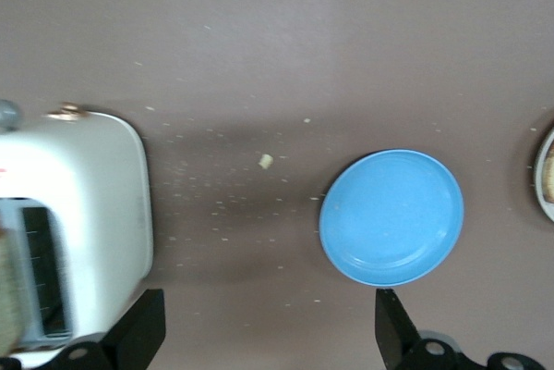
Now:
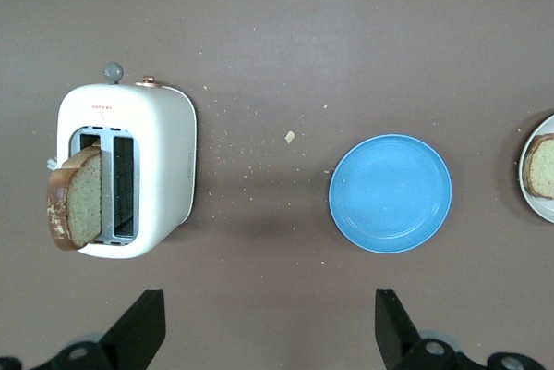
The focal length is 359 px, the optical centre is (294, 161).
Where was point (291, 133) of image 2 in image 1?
[267, 156]
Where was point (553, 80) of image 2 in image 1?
out of view
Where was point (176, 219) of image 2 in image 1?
[131, 285]
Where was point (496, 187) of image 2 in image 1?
[509, 196]
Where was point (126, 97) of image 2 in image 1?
[27, 151]
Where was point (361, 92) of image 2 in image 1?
[350, 98]
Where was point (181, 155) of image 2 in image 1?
[126, 208]
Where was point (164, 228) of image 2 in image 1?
[115, 308]
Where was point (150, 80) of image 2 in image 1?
[70, 108]
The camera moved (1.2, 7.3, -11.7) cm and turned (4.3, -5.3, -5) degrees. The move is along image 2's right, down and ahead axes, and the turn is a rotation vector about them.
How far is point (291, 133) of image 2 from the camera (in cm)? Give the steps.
Match in image 1: (267, 156)
Lens distortion: small
Corrected for the turn = (267, 156) rotated by (-4.3, 5.3, 5) degrees = (300, 182)
Disparity in y = 182 − 133 = 49 px
Pixels from centre = 182 − 161 = 21 px
Depth = (focal length × move down − pixels from centre × move ahead) / disparity = (359 × 7.3 − 21 × (-11.7)) / 49 = (2620.7 − (-245.7)) / 49 = 2866.4 / 49 = 58.5 cm
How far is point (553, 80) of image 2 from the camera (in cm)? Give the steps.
Match in image 1: out of view, so can't triangulate
Depth ≈ 56.3 cm
